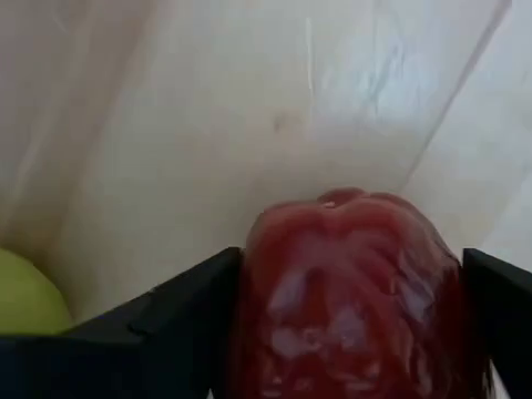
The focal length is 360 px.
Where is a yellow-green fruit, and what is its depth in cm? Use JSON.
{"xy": [12, 299], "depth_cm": 9.5}
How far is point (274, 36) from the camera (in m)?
0.107
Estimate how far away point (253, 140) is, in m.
0.116
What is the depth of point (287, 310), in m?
0.074
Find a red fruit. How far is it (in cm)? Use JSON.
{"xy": [355, 326], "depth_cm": 7.2}
